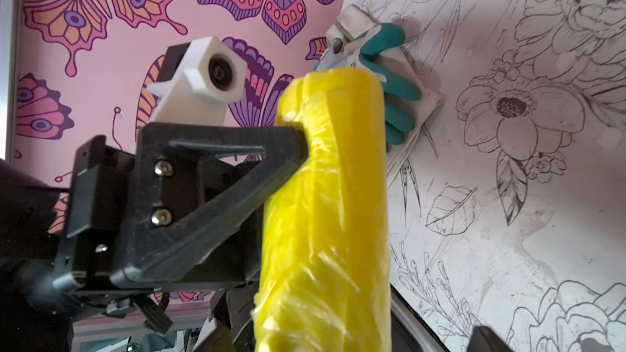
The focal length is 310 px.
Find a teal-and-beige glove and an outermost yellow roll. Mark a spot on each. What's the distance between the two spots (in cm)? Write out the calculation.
Teal-and-beige glove: at (385, 36), depth ≈ 32.5 cm
Outermost yellow roll: at (322, 311), depth ≈ 10.3 cm
Gap across the image ≈ 18.5 cm
Depth gap = 32.5 - 10.3 = 22.2 cm
Straight-line distance = √(gap across the image² + depth gap²) = √(18.5² + 22.2²) = 28.9 cm
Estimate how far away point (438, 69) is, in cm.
29.6
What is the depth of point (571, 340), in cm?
18.3
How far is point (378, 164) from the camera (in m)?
0.120
